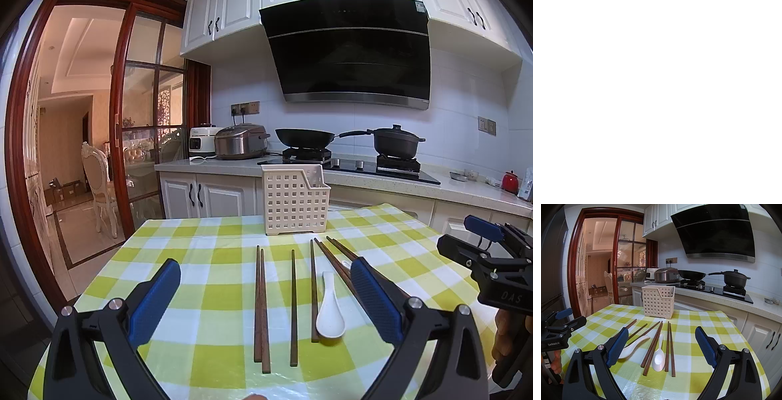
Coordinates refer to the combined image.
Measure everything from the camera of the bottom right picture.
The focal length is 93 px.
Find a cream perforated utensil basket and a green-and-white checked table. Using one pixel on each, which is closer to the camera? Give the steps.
Cream perforated utensil basket: at (658, 302), depth: about 43.3 cm
Green-and-white checked table: at (685, 342), depth: about 28.3 cm
Compare the depths: 28.3 < 43.3
Closer to the camera: green-and-white checked table
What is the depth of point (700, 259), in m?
1.08
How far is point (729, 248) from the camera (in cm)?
65.0
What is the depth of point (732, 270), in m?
0.79
